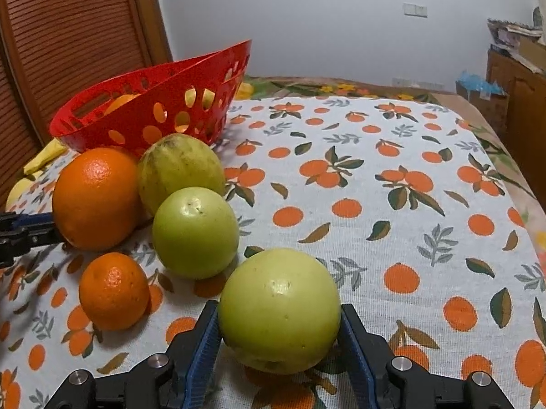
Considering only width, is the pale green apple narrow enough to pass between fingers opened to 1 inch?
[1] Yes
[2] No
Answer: [2] No
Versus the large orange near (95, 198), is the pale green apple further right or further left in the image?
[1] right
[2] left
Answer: [1] right
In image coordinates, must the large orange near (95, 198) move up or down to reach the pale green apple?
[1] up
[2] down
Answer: [2] down
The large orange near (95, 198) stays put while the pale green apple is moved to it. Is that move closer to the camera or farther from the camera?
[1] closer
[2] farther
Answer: [2] farther
